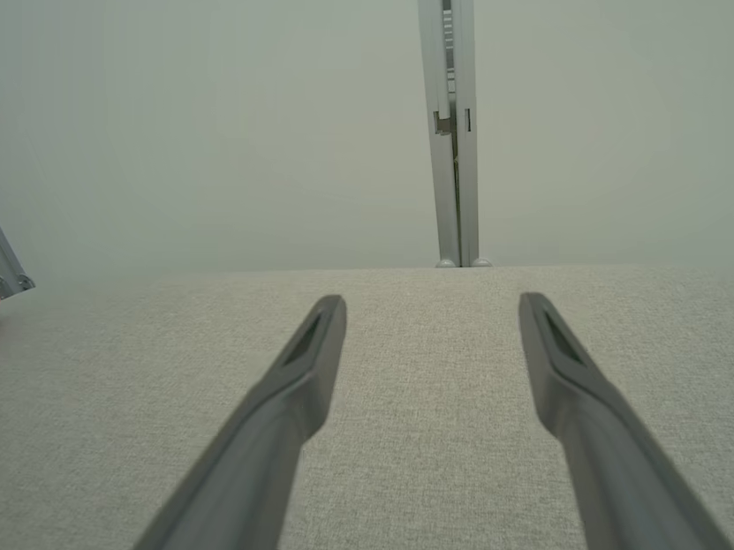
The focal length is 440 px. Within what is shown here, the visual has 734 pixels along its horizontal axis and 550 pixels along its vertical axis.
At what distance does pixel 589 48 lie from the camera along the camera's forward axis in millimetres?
587

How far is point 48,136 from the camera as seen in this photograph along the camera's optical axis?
89.1cm

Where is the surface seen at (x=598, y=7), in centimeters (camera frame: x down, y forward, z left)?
(-37.2, 56.2, -32.0)

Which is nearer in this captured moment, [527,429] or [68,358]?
[527,429]

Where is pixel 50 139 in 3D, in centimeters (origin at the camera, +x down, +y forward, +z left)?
(-26.2, 89.3, 60.9)

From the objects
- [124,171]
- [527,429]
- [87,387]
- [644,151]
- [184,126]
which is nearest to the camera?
[527,429]

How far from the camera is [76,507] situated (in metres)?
0.276

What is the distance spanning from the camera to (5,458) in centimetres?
32.3

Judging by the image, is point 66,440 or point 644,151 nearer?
point 66,440

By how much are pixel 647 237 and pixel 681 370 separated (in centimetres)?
48.4

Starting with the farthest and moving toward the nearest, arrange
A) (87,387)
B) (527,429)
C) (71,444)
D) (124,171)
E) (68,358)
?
(124,171) → (68,358) → (87,387) → (71,444) → (527,429)

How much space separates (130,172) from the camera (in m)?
0.884

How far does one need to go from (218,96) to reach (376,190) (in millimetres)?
311

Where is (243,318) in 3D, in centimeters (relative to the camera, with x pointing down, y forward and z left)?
(4.3, 44.5, 12.0)

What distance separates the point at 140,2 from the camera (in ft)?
2.387

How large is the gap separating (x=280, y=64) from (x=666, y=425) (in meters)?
0.717

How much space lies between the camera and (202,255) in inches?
36.74

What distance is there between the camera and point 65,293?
594mm

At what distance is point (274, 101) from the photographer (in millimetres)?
749

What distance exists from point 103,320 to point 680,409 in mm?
530

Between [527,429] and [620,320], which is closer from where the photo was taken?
[527,429]

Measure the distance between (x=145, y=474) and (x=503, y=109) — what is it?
0.640 m

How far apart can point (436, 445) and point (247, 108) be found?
2.231ft
